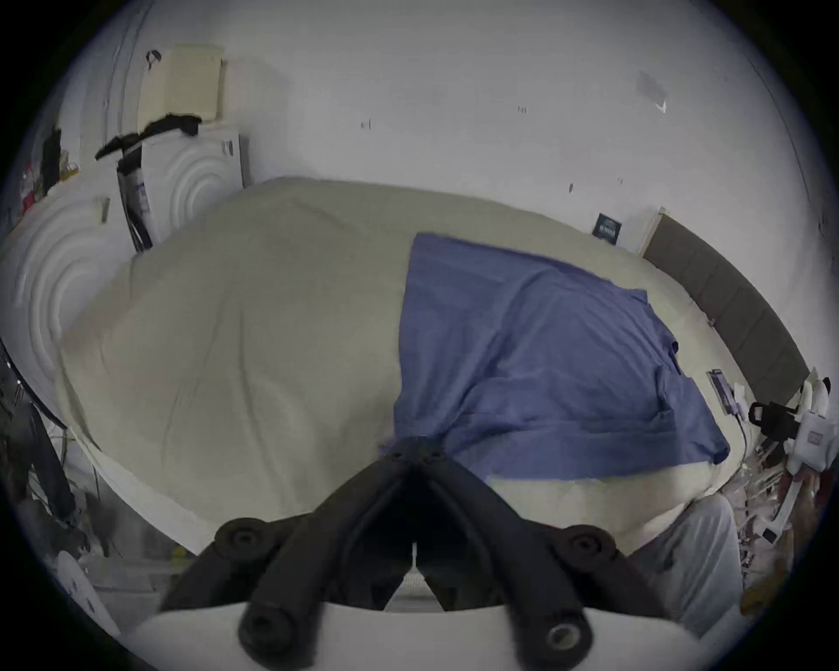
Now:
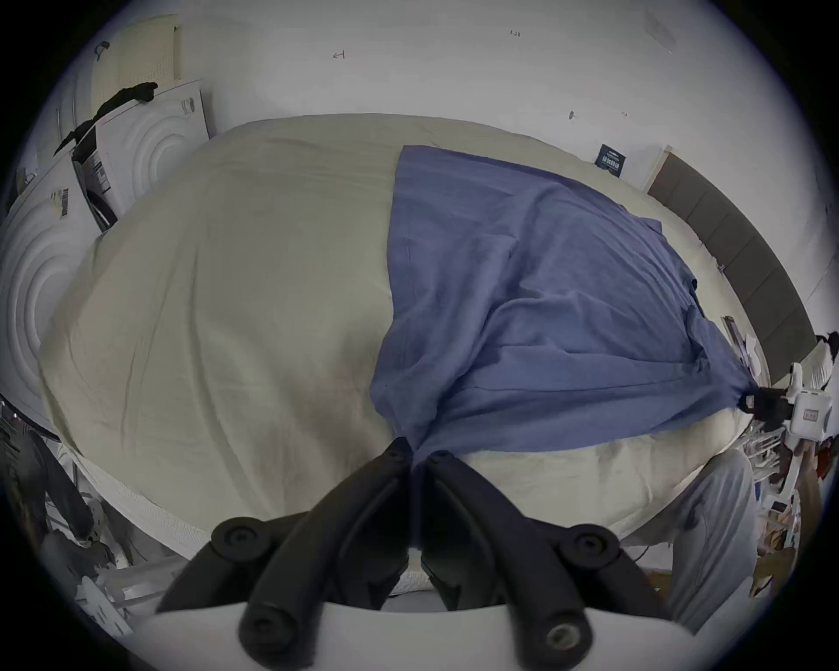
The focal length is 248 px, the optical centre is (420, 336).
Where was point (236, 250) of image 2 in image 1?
[276, 314]
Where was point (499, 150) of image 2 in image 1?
[500, 233]
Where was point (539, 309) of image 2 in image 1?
[509, 384]
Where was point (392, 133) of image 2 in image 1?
[408, 215]
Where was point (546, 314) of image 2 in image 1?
[518, 389]
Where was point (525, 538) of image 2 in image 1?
on the gripper
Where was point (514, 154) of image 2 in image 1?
[513, 238]
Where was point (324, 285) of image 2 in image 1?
[349, 356]
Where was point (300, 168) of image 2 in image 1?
[329, 244]
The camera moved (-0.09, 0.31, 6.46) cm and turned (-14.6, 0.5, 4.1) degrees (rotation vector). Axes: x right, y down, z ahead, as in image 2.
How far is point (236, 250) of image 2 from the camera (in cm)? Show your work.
In image 1: (276, 314)
Lens distortion: too large to triangulate
Estimated depth ≈ 19.8 cm
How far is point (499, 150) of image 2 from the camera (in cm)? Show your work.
In image 1: (500, 233)
Lens distortion: too large to triangulate
Estimated depth ≈ 47.7 cm
